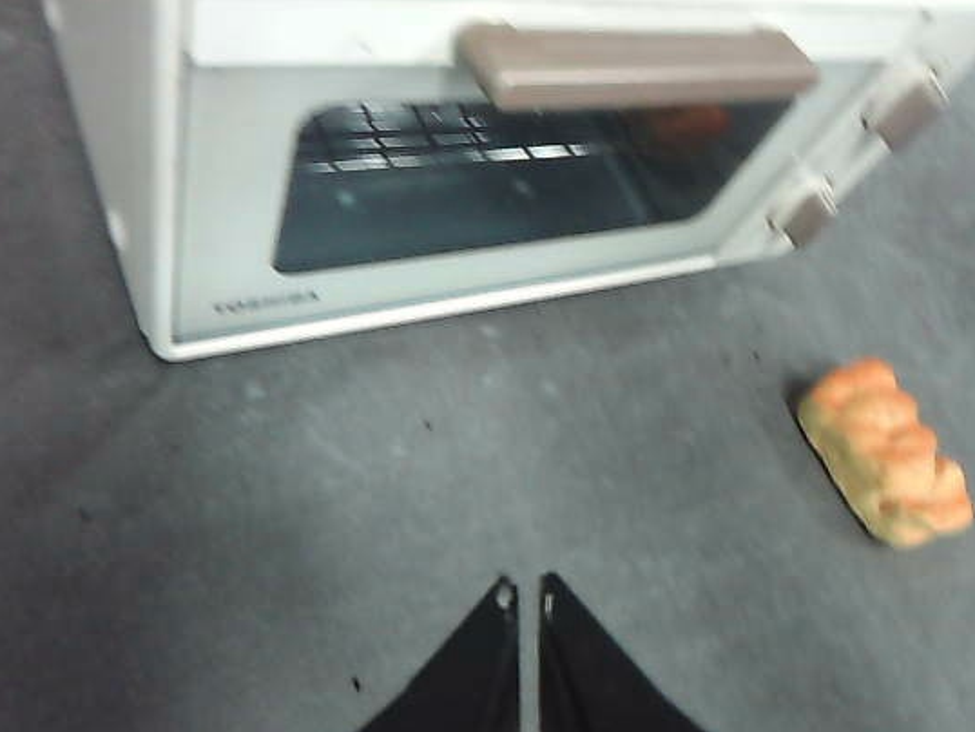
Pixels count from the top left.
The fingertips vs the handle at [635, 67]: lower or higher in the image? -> lower
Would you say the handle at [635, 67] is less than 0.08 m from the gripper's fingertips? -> no
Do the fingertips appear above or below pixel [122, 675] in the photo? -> above
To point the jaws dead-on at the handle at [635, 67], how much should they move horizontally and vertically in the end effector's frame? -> 0.032 m to the right and 0.079 m up
